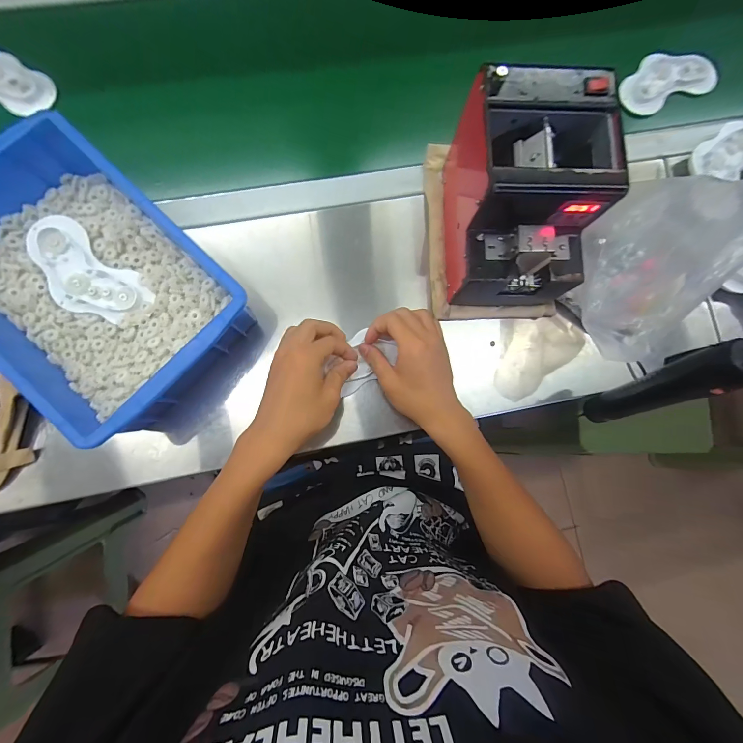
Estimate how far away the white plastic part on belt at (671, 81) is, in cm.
49.8
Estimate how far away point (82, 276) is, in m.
0.366
